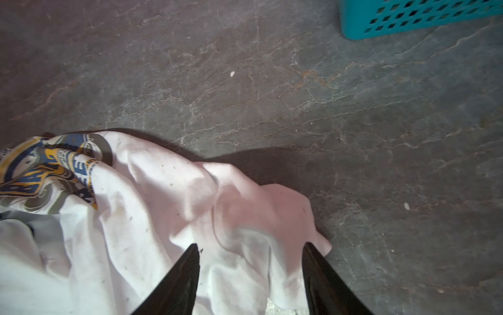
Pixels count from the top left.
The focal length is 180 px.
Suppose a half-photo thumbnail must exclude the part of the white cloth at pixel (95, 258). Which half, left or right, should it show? right
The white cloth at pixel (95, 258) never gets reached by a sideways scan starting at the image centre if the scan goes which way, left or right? right
